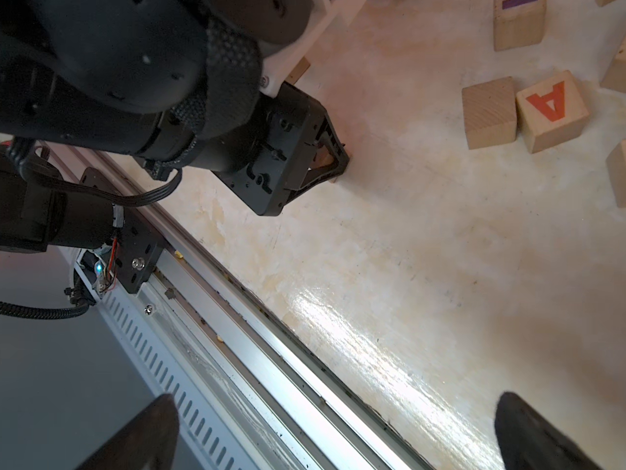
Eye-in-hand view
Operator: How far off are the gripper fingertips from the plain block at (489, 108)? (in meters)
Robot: 0.19
